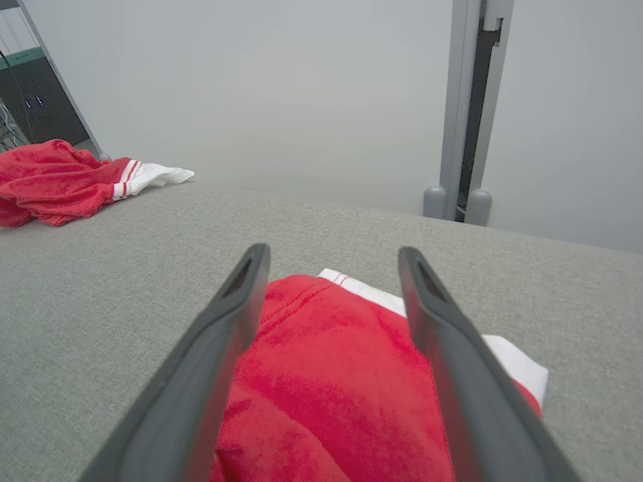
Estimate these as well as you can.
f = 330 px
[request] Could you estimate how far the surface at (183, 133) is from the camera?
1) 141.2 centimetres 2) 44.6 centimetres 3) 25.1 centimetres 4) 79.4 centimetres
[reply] 4)
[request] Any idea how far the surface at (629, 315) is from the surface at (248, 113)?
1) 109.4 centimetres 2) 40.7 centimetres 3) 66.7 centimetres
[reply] 3)
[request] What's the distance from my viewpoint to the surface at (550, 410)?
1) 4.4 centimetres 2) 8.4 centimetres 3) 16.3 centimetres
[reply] 3)
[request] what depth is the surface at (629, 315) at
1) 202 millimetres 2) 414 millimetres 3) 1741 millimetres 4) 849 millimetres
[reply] 1)
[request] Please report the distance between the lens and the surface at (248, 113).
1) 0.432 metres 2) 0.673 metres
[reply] 2)
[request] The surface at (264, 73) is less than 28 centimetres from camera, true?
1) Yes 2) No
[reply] 2)
